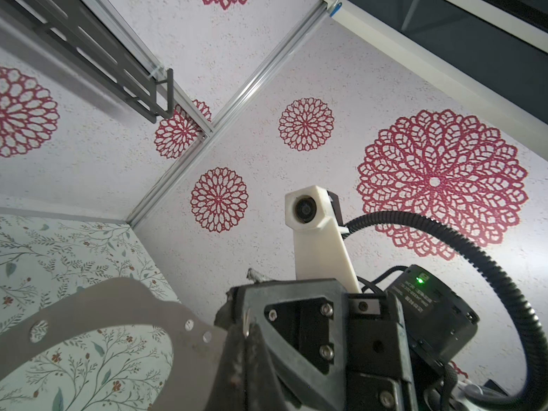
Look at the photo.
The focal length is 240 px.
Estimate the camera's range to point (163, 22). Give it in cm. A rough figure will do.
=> 46
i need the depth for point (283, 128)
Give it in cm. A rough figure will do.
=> 78
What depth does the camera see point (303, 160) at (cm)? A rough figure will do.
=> 76
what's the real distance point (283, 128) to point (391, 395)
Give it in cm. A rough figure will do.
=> 73
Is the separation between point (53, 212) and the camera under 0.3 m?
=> no
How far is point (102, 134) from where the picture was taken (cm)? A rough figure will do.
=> 52
